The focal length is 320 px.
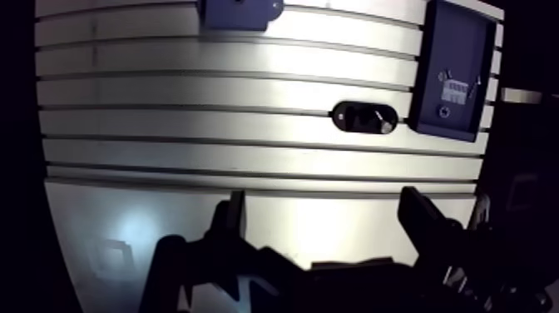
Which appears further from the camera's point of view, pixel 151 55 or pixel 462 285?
pixel 462 285

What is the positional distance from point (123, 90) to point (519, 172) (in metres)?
2.211

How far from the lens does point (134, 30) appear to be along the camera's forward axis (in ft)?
1.339

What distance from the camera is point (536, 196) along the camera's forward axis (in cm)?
168.6

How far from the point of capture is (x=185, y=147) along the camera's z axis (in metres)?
0.472

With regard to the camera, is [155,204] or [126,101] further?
[155,204]

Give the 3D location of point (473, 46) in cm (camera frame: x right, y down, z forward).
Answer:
(33.9, -18.6, 42.1)

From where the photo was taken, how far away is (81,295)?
55.2 centimetres

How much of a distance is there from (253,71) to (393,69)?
0.685 feet

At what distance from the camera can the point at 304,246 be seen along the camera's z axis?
0.526 meters

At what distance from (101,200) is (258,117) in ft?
0.972

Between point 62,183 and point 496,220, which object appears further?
point 496,220

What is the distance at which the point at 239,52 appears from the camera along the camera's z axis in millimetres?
427

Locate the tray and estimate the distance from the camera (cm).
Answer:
(445, 42), 42.0 cm

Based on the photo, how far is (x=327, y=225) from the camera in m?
0.514

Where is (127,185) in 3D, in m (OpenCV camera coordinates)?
(-0.226, 0.041, 0.481)

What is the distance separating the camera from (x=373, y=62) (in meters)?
0.437

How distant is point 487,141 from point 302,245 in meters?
0.400
